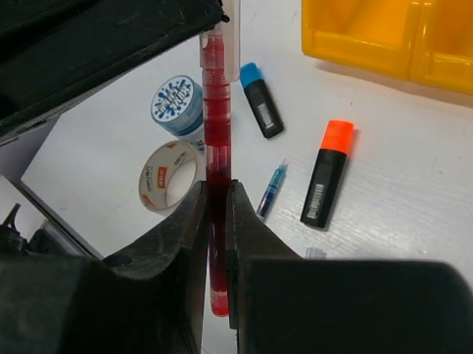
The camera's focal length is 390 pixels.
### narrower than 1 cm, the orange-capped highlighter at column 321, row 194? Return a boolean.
False

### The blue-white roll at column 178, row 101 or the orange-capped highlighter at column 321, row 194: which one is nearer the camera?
The orange-capped highlighter.

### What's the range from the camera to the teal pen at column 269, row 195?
About 38.9 cm.

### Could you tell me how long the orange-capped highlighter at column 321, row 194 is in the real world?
About 10.4 cm.

